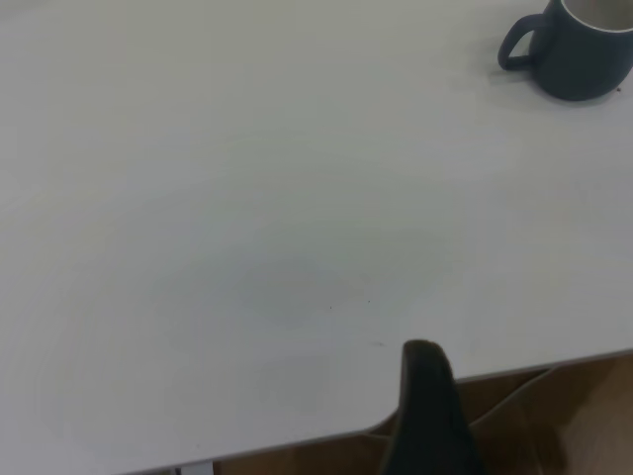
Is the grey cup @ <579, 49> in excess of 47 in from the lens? no
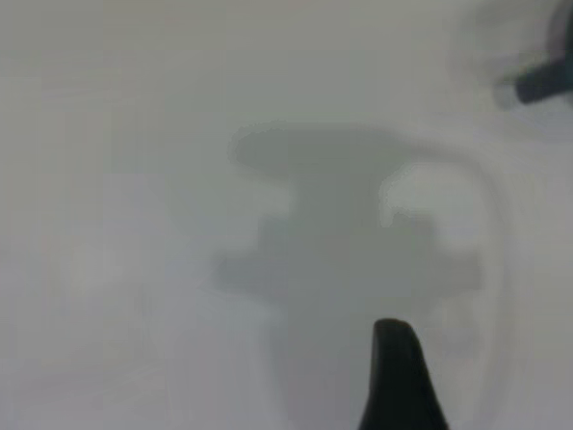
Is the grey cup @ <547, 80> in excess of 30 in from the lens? no
